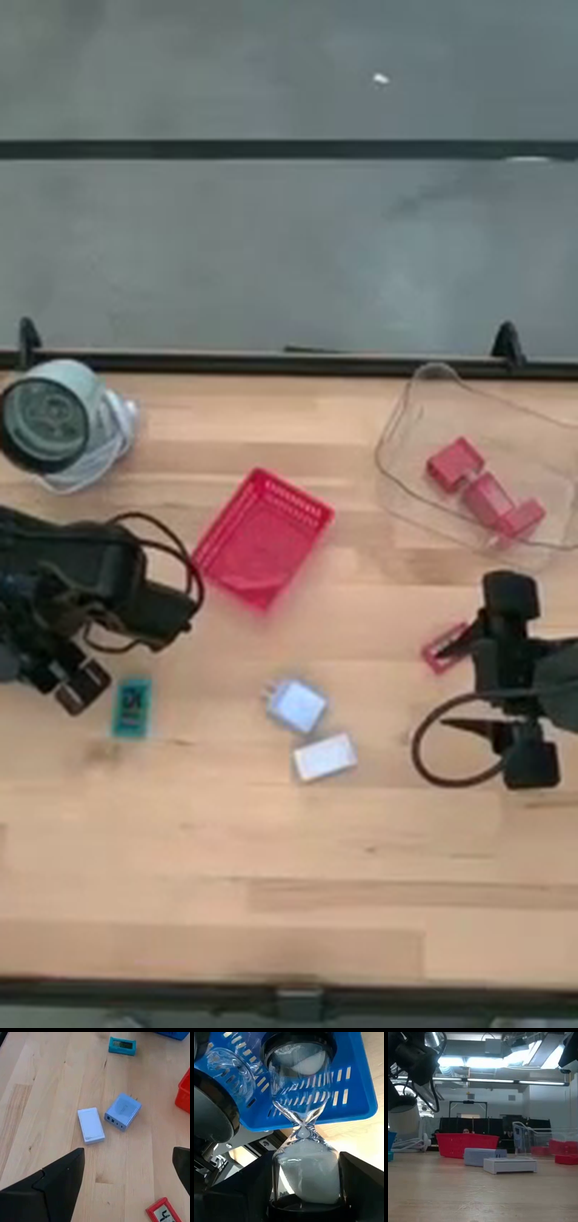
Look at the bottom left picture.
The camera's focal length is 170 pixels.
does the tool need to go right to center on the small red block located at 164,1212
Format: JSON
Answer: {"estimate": true}
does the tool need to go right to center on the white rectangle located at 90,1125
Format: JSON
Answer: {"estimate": false}
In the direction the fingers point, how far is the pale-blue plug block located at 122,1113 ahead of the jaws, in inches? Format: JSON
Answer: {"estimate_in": 7.6}
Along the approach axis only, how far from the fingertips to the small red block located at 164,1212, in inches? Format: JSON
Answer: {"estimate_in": 3.8}
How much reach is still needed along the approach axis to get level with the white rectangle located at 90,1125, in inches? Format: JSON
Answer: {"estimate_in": 7.1}
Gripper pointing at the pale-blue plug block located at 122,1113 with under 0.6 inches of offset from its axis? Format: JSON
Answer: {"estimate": false}
